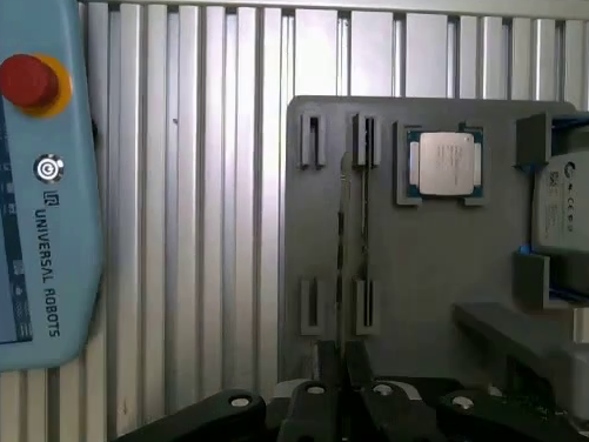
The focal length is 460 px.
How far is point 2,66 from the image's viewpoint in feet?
0.839

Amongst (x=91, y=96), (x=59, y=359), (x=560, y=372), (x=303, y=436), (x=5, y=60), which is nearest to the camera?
(x=303, y=436)

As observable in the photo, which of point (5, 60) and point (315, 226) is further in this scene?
point (315, 226)

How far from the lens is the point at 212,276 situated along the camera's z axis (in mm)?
326

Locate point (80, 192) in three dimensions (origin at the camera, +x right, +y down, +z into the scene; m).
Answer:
(-0.130, -0.018, 0.283)

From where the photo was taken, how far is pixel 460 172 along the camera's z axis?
0.307 metres

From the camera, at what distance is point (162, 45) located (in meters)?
0.321

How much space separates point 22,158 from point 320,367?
239mm

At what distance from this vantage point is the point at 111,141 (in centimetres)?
32.1

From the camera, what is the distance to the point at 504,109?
32.1cm

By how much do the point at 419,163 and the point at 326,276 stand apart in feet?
0.323

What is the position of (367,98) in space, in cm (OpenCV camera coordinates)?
(5.1, -8.5, 31.8)

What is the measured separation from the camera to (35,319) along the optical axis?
28.8 centimetres

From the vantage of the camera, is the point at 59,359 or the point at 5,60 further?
the point at 59,359

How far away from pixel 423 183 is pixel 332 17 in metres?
0.135

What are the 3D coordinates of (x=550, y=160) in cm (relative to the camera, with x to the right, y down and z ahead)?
(16.3, -3.9, 28.9)

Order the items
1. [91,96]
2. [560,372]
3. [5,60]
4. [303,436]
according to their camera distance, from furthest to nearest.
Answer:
[91,96] → [5,60] → [560,372] → [303,436]

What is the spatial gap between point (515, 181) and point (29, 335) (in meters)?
0.337

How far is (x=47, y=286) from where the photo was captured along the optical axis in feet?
0.938

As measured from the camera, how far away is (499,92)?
0.328 metres

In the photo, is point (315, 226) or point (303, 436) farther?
point (315, 226)

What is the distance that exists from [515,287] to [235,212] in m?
0.203

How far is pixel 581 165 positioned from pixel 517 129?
60 millimetres
